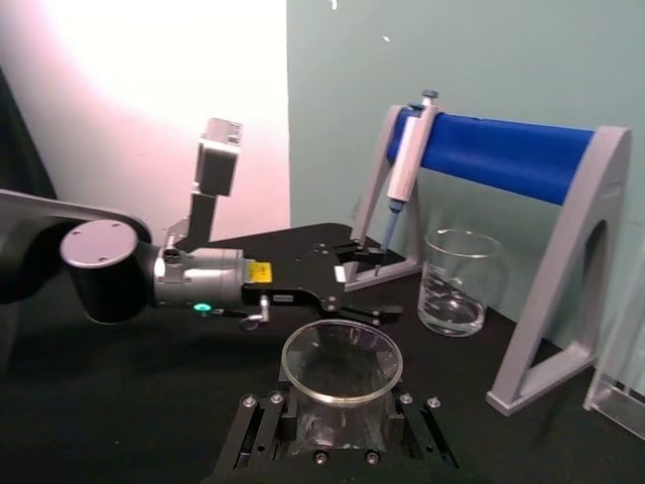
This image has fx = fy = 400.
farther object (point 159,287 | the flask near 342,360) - Point 159,287.
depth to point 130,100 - 87.2 cm.
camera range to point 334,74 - 83.6 cm.
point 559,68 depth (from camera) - 43.9 cm.
